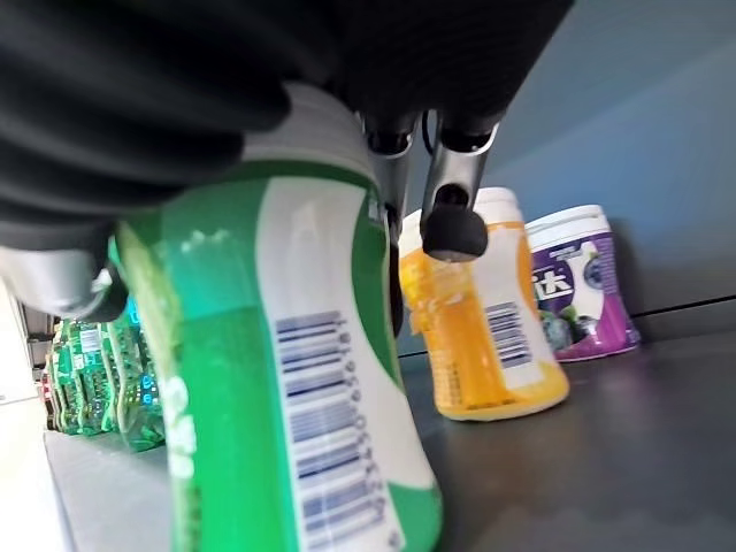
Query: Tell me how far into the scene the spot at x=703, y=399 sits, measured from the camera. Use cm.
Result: About 10.8 cm.
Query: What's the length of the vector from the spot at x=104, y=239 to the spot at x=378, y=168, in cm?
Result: Looks like 6.4 cm.
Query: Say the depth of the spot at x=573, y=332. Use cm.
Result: Roughly 22.8 cm.
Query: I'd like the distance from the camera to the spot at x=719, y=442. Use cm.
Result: That's 7.7 cm.
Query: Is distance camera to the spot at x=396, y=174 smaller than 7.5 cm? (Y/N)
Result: N
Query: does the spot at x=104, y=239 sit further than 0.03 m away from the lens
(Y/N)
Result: Y
